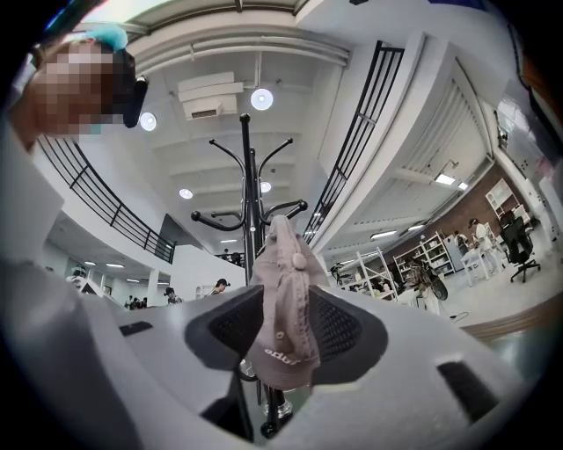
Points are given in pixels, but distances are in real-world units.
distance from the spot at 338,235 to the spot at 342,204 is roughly 1.10 meters
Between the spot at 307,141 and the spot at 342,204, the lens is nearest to the spot at 342,204.
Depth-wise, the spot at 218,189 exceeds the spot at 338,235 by 1.58 meters.
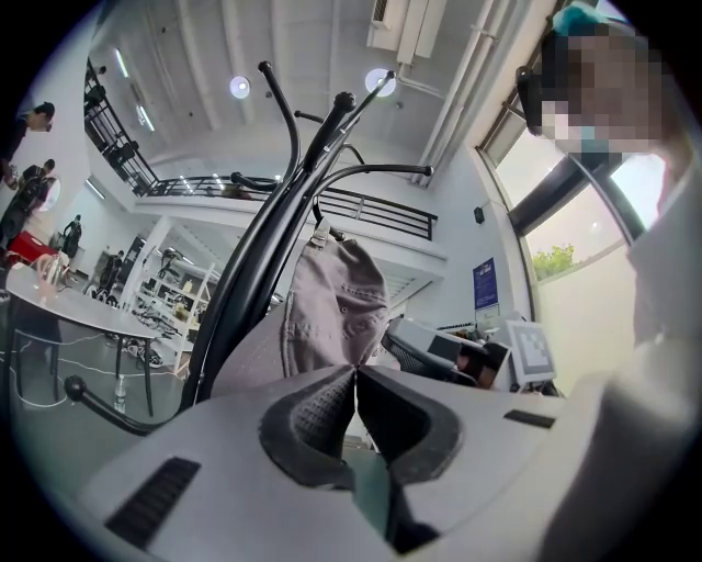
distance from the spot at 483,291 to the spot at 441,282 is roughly 0.90 meters
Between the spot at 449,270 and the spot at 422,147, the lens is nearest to the spot at 449,270.
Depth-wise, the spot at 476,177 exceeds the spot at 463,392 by 1.65 meters.
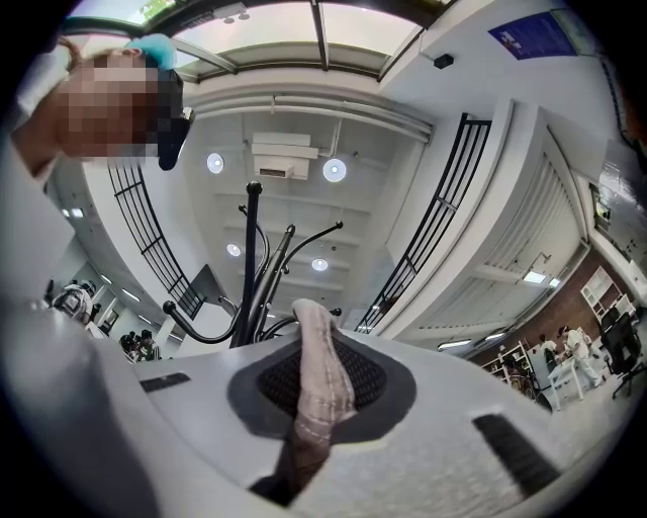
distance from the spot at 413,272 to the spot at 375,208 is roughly 2.28 meters
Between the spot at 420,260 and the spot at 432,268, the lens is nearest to the spot at 432,268.
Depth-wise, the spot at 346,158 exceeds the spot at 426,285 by 1.34 meters.
